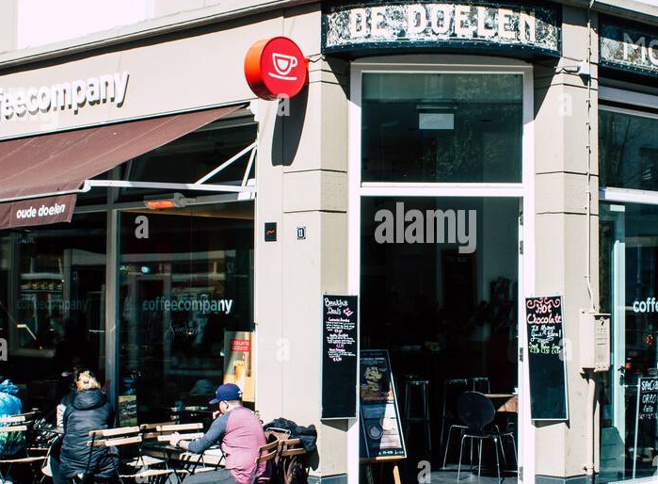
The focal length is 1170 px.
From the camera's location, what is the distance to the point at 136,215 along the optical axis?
13251 millimetres

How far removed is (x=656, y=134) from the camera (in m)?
11.7

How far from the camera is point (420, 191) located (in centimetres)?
1056

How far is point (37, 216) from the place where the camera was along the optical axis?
10587 millimetres

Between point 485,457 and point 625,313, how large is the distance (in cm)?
216

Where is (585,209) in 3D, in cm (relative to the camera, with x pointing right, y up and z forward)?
(232, 30, 1045)

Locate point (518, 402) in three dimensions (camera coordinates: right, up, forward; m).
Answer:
(1.75, -1.49, 10.68)

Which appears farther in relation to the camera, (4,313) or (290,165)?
(4,313)

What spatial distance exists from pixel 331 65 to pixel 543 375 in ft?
11.0

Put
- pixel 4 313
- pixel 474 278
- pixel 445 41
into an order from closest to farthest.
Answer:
1. pixel 445 41
2. pixel 474 278
3. pixel 4 313

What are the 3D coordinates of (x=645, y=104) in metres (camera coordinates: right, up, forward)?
(3.14, 1.37, 11.43)

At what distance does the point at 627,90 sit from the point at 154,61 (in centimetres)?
477

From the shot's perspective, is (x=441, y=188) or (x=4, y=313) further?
(x=4, y=313)

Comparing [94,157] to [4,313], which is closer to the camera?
[94,157]

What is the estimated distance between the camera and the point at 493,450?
39.4ft

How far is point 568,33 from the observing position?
1049 cm

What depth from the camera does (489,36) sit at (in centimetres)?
1014

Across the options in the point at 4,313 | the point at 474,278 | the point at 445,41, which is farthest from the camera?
the point at 4,313

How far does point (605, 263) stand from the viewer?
11.1 meters

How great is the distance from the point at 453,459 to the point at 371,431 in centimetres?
191

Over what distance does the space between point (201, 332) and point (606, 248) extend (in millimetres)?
4309

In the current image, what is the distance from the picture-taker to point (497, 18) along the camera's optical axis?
33.3ft

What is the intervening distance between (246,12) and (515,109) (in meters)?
2.67
